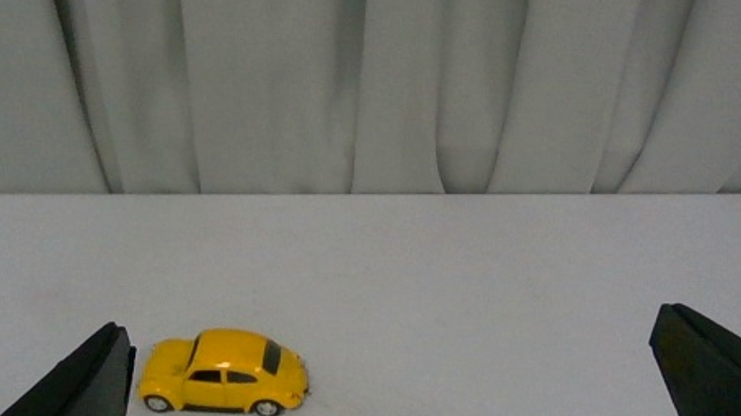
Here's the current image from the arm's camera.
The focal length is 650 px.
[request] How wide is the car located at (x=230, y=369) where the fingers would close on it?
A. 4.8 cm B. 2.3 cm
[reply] A.
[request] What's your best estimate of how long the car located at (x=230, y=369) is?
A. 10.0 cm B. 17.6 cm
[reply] A.
